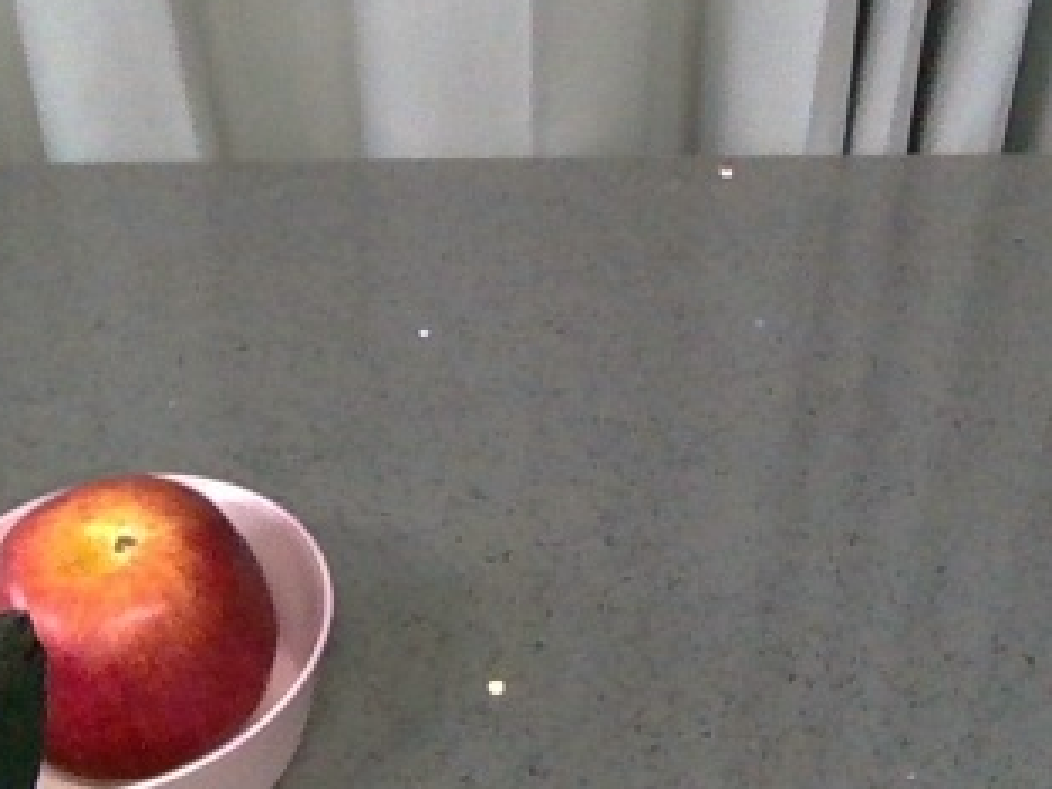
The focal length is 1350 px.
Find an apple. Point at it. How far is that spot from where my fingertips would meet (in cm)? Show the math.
Where the fingertips would meet: pixel (595, 652), depth ≈ 10.0 cm
Apple: pixel (139, 588), depth ≈ 34.6 cm
Ahead = object depth - fingertip depth = 34.6 - 10.0 = 24.6 cm
Right of the fingertips ≈ -9.8 cm
Down from the fingertips ≈ 3.9 cm
Distance = √(ahead² + right² + down²) = √(24.6² + (-9.8)² + 3.9²) = 26.8 cm
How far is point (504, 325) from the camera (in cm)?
59.0
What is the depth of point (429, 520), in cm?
47.4
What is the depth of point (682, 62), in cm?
70.8
